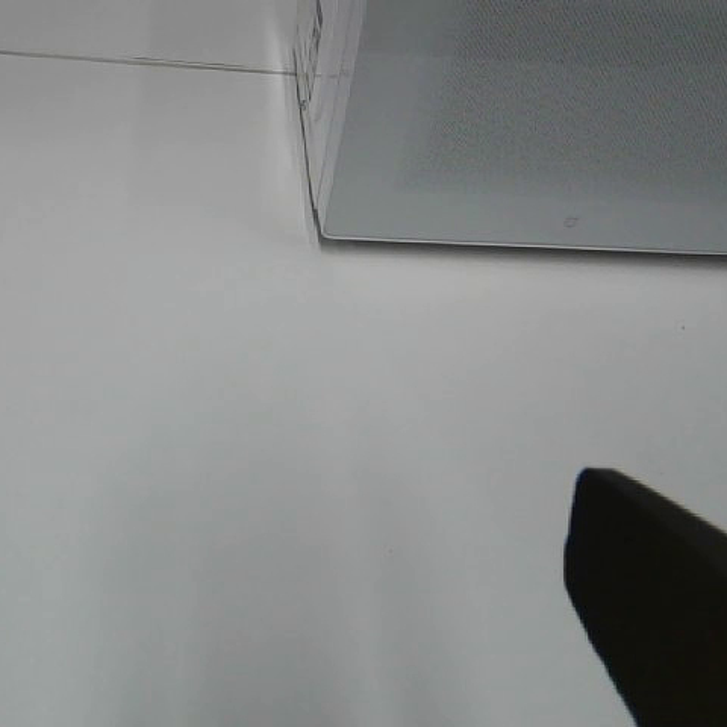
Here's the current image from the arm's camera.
Question: Distance from the jaw tips to the microwave located at (583, 124) along the approach axis? Answer in a sentence.
Answer: The forward distance from the fingertips along the gripper's axis to the microwave located at (583, 124) is 37.6 centimeters.

Question: Does the microwave located at (583, 124) lie left or right of the jaws? Answer in a sentence.
Answer: With the gripper as reference, the microwave located at (583, 124) sits to the right.

Question: To point directly at the microwave located at (583, 124), which way does the arm need to shift in the wrist camera view, upward or downward? Answer in a sentence.
Answer: The gripper, to aim squarely at the microwave located at (583, 124), must move in the image up.

